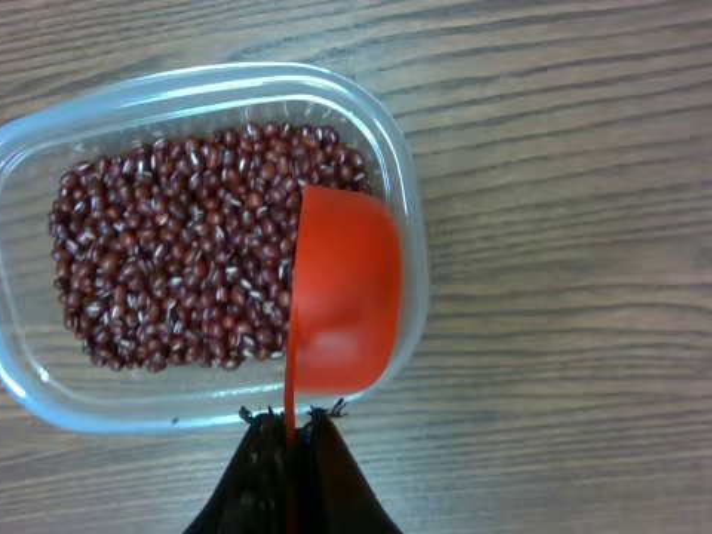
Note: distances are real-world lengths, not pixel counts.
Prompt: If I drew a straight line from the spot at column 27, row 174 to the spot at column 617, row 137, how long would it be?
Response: I get 27.4 cm.

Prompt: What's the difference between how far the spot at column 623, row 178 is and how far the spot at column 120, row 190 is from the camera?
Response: The spot at column 623, row 178 is farther by 4.5 cm.

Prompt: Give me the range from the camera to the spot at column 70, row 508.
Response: 25.1 cm or so.

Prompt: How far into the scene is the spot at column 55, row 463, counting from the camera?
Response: Close to 24.6 cm.

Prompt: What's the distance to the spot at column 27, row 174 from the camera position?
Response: About 21.8 cm from the camera.

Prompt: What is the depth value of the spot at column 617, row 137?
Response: 22.1 cm.

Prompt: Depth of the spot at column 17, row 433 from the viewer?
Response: That's 24.3 cm.

